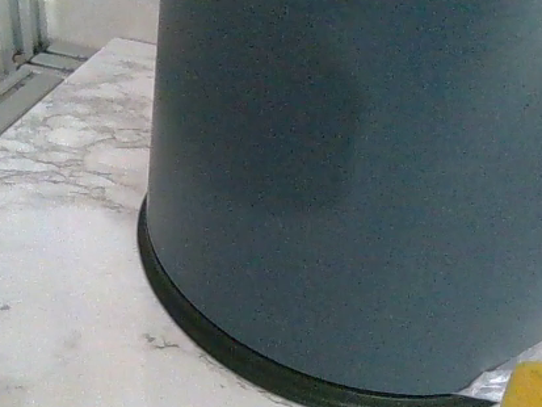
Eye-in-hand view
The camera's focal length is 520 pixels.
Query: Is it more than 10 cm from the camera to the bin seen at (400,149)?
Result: Yep.
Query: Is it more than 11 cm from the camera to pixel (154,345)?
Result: Yep.
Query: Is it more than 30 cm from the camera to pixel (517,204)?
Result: Nope.
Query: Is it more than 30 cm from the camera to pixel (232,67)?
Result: Nope.
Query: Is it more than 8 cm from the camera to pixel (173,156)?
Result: Yep.
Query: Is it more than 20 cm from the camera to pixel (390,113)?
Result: Nope.
